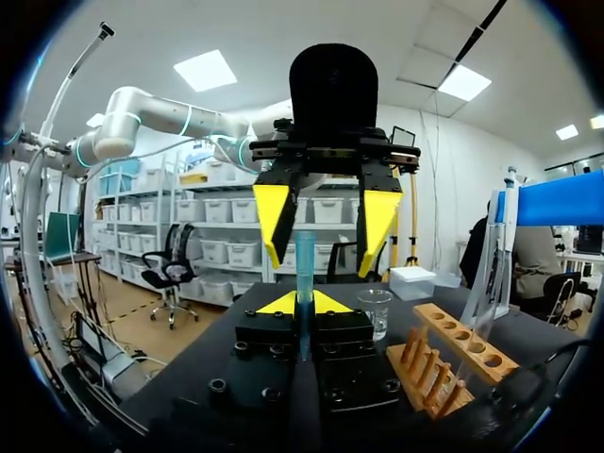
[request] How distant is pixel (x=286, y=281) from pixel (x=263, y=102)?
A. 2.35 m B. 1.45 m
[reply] A.
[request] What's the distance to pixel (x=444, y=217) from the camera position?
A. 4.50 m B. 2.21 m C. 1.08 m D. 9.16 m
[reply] B.
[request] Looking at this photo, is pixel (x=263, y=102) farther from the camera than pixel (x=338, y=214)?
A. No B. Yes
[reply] B.
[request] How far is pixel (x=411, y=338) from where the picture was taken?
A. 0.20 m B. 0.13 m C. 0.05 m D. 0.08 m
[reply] A.
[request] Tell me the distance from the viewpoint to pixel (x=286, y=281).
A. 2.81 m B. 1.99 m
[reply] B.
